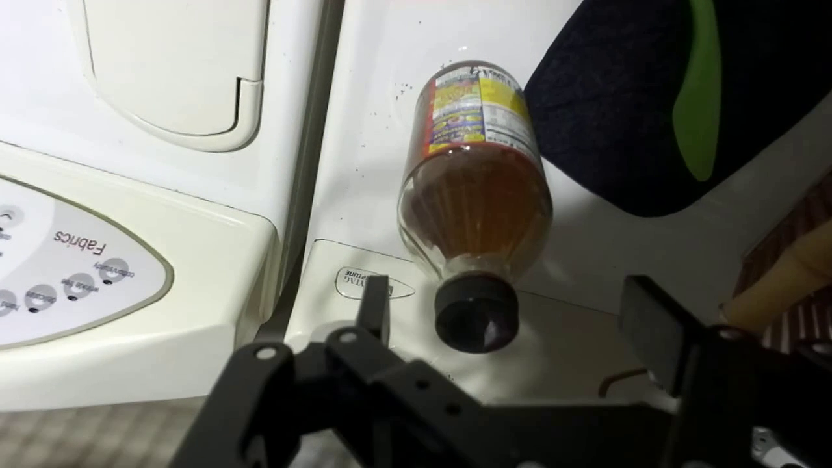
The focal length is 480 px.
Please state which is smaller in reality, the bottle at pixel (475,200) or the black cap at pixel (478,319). black cap
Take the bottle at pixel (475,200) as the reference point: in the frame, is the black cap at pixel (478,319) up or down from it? down
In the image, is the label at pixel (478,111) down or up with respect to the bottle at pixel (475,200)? up
